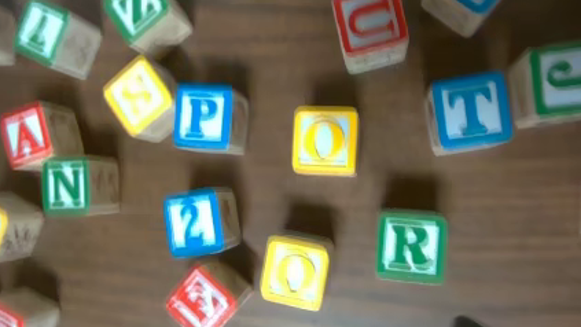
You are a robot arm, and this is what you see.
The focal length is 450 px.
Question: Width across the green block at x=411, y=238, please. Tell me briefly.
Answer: The green block at x=411, y=238: about 1.2 inches.

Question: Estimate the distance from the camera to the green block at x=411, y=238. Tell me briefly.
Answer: Depth: 8.0 inches.

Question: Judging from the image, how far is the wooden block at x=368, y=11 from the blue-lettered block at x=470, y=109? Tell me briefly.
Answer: Just about 2.5 inches.

